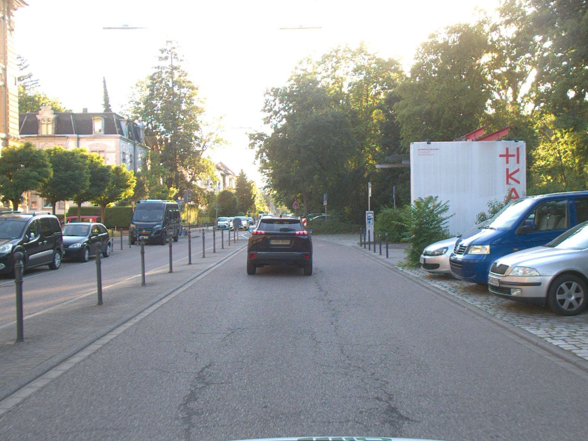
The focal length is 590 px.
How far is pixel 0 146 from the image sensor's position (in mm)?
41416

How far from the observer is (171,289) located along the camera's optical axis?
12.3 m

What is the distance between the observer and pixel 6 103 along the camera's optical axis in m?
42.3

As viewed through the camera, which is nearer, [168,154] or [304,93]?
[304,93]

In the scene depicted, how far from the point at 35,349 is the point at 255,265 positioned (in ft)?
29.1

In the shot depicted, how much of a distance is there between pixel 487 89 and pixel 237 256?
59.5 feet

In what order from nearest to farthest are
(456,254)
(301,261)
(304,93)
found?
(456,254), (301,261), (304,93)

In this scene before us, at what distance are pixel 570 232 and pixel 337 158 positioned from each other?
43766 mm

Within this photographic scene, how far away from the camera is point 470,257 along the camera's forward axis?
1181 cm

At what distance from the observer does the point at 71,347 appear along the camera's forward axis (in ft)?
22.6

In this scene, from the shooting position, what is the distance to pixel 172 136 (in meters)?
77.4

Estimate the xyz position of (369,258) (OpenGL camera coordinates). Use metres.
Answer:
(2.91, -1.38, -22.68)

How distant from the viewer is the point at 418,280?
1473 cm

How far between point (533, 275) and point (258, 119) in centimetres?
4389

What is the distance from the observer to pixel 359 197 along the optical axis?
4940 centimetres

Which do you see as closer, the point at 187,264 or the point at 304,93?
the point at 187,264

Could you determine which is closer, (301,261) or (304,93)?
(301,261)

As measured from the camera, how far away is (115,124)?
69470mm

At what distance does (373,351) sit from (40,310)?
6306 mm

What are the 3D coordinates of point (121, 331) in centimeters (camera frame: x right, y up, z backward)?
(-231, -141, -802)

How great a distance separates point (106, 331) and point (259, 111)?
44430mm

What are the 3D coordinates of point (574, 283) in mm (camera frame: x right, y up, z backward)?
(4385, -947, -9141)

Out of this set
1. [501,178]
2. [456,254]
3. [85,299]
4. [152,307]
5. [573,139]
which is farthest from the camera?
[573,139]
